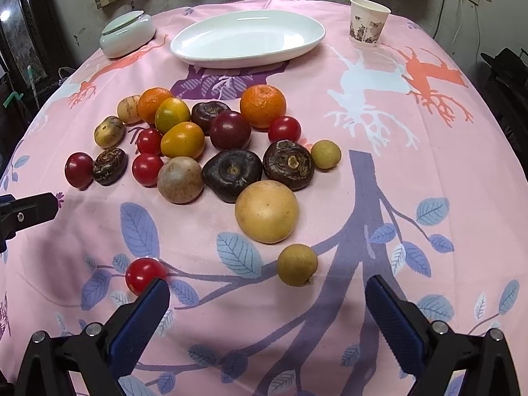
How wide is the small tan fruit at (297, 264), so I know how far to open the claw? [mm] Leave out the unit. 27
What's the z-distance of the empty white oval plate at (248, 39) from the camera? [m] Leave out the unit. 0.329
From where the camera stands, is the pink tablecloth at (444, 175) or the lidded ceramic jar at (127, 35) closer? pink tablecloth
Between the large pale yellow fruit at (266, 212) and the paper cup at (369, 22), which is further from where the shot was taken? paper cup
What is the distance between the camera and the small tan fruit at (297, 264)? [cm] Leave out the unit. 15.0
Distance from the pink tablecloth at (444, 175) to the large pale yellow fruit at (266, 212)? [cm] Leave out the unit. 19.2
